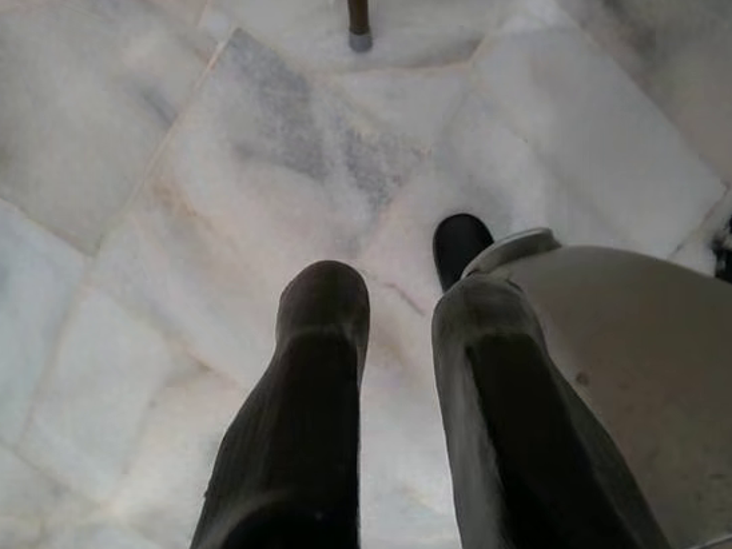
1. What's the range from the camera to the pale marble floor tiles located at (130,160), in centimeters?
63.6 cm
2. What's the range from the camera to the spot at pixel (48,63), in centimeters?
63.3 cm
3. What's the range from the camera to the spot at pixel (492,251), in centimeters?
29.2 cm
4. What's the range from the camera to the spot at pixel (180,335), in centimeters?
65.5 cm
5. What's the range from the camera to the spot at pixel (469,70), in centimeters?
58.7 cm
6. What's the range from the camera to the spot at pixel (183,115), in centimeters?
62.3 cm
